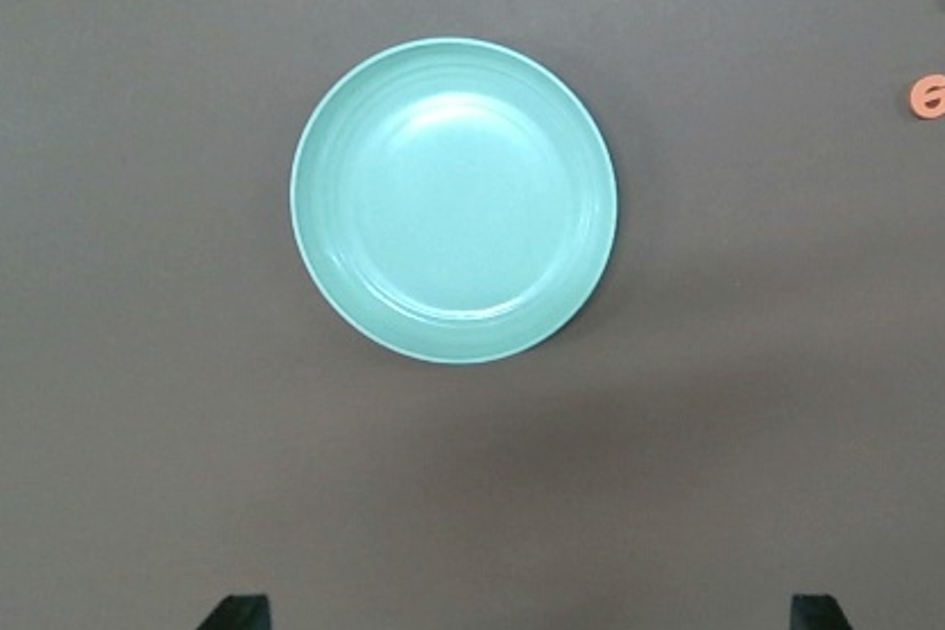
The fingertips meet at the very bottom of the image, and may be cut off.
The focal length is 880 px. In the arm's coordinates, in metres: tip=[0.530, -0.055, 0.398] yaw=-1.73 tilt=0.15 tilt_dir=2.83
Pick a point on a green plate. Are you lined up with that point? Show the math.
Green plate: pixel (454, 186)
Where the gripper would land: (585, 235)
Error right in the image ≈ -0.081 m
Error up in the image ≈ 0.031 m
Image right, in the arm's axes = (cos(yaw), sin(yaw)) = (cos(-1.73), sin(-1.73)) = (-0.159, -0.987)
Image up, in the arm's axes = (-sin(yaw), cos(yaw)) = (0.987, -0.159)
Move = error right · image right + error up · image up = -0.081 · (-0.159, -0.987) + 0.031 · (0.987, -0.159) = (0.043, 0.075) m
Goal = tip + move = (0.530, -0.055) + (0.043, 0.075) = (0.573, 0.020) m
Distance to move = √(0.043² + 0.075²) = 0.086 m
Lined up (within 0.02 m)? 0.086 ≥ 0.02, so no
